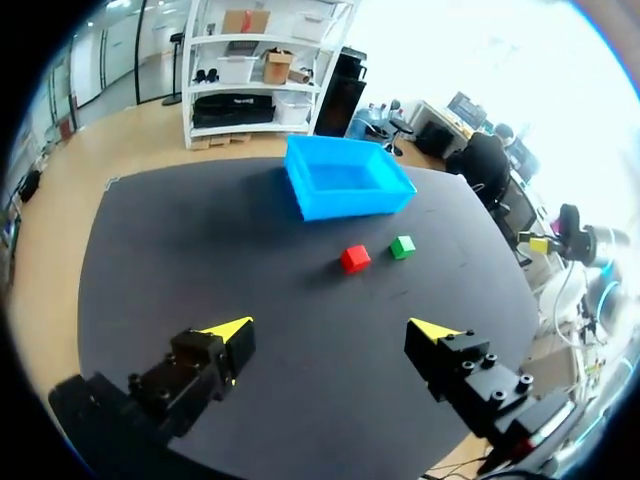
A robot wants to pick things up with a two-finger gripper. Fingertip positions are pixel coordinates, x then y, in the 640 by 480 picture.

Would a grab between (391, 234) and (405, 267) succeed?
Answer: Yes

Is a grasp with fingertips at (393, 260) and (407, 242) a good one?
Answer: Yes

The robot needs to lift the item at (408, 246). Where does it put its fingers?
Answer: [[394, 237], [404, 263]]

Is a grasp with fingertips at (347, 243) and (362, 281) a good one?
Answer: Yes

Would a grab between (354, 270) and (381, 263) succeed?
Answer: No

